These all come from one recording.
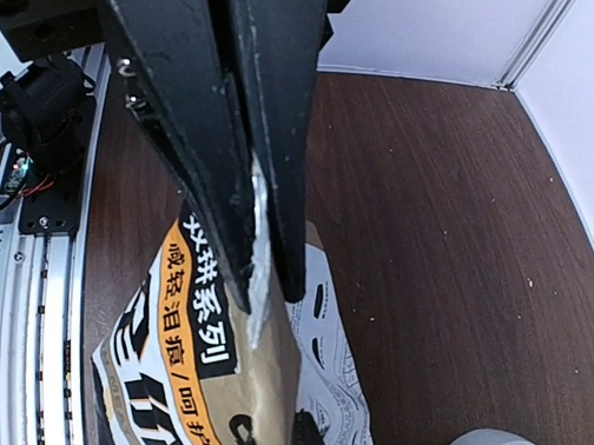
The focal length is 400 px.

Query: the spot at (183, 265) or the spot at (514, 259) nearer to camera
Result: The spot at (183, 265).
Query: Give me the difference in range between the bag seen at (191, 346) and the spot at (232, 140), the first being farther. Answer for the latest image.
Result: 47 mm.
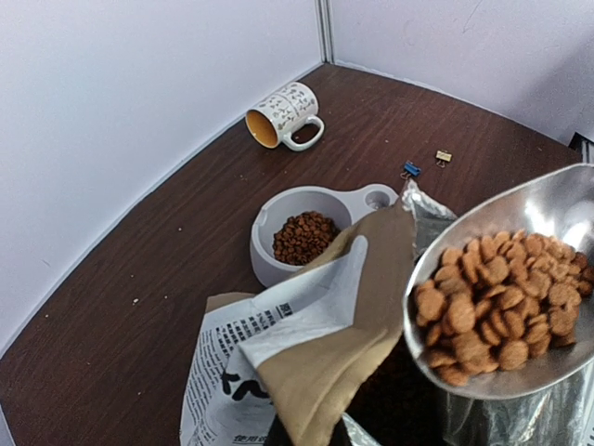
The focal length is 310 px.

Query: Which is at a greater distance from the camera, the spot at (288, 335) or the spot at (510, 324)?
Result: The spot at (288, 335).
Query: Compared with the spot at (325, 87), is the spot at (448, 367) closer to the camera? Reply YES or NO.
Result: YES.
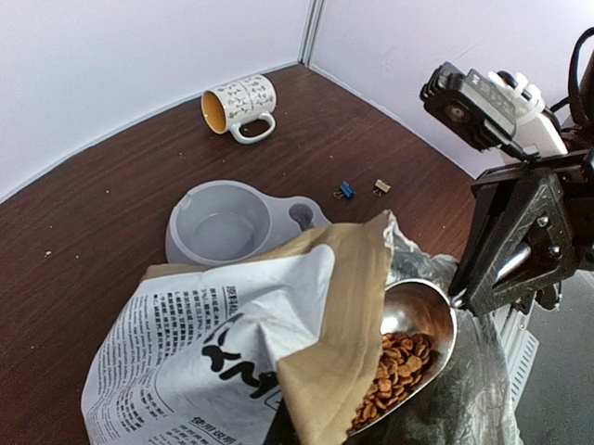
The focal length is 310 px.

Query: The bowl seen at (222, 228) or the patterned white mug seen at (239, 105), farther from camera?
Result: The patterned white mug.
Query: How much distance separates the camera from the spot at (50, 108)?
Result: 388 mm.
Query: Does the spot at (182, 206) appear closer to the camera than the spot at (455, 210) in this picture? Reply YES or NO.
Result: YES.
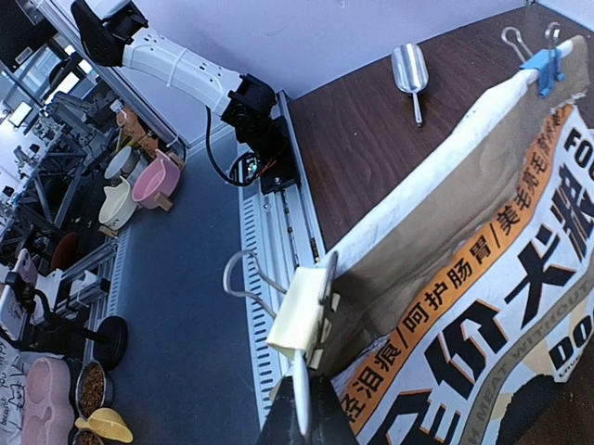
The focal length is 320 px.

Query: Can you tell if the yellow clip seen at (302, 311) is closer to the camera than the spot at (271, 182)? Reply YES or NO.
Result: YES.
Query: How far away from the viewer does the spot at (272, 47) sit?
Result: 613 mm.
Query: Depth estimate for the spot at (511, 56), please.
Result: 444 mm.
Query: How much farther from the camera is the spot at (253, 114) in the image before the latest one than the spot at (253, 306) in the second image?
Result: 388 mm.
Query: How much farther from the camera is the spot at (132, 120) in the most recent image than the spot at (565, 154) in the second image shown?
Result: 180 mm.
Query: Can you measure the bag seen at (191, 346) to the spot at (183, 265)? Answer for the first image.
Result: 27 mm.
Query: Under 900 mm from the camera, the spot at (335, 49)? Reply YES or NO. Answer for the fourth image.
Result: YES.
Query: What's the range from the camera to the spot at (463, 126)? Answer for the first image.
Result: 573 mm.
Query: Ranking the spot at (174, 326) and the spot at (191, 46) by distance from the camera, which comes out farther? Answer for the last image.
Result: The spot at (191, 46).
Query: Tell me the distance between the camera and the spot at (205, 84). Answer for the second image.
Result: 578 mm.
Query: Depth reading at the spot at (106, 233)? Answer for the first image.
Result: 386 mm.
